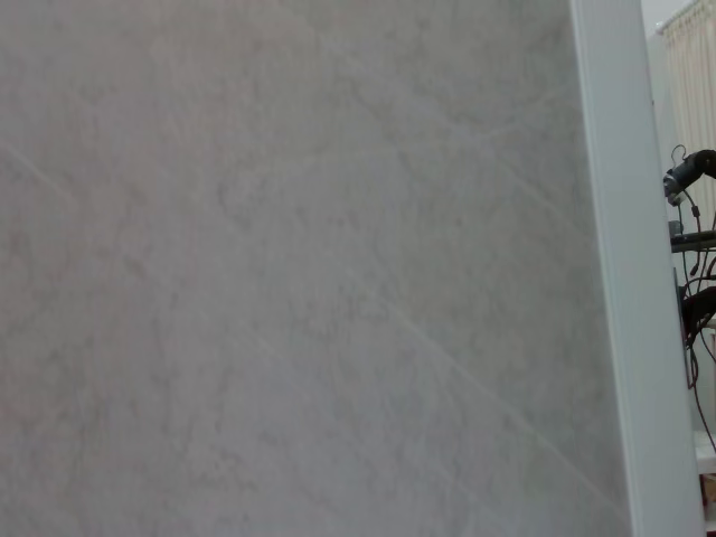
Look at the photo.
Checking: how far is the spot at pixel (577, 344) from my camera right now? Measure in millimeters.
roughly 553 mm
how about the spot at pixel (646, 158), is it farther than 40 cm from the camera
yes
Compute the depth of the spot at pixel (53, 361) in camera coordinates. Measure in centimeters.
roughly 53.3 cm
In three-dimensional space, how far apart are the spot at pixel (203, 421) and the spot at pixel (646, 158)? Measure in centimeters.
roughly 41.0 cm
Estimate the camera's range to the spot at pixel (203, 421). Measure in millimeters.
roughly 537 mm
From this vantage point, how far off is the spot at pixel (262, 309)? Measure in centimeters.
roughly 53.8 cm
